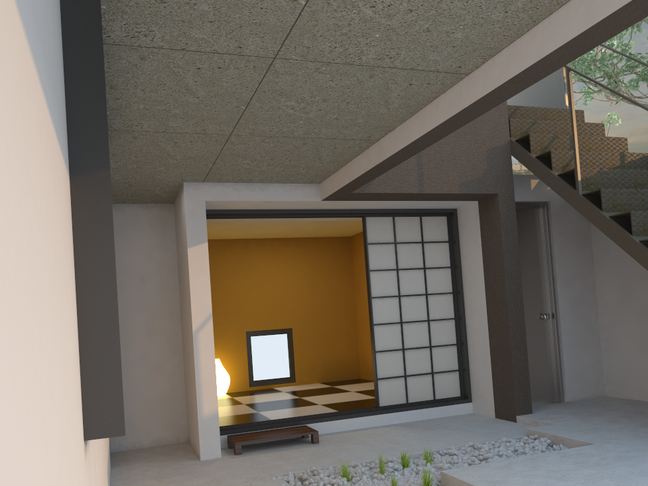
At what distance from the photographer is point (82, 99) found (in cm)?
165

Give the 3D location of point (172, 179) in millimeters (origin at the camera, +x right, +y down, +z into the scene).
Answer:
(-1169, -486, 4566)

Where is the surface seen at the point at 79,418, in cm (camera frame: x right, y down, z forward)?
(-60, 43, 141)

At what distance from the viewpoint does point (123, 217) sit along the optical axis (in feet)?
17.3

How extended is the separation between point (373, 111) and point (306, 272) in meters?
5.02

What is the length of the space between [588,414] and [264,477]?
287 centimetres

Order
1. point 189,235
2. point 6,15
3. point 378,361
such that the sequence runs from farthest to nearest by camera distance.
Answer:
point 378,361
point 189,235
point 6,15

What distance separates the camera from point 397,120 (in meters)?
3.58

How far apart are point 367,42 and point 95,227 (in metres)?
1.48

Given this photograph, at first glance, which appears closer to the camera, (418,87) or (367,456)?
(418,87)

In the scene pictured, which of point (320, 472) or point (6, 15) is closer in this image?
point (6, 15)

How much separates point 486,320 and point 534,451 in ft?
5.27

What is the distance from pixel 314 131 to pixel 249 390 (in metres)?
4.95

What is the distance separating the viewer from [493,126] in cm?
538

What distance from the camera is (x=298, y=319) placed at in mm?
8117

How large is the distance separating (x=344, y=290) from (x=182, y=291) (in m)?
3.64

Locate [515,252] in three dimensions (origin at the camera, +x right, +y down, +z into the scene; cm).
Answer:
(171, 9, 528)

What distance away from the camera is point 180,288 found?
5.27 m

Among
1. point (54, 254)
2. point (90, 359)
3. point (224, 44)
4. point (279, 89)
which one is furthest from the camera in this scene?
point (279, 89)

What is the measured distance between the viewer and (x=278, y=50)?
8.42 ft

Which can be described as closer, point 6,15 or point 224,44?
point 6,15

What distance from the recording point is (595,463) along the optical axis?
3391 millimetres

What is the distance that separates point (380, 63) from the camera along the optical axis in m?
2.77
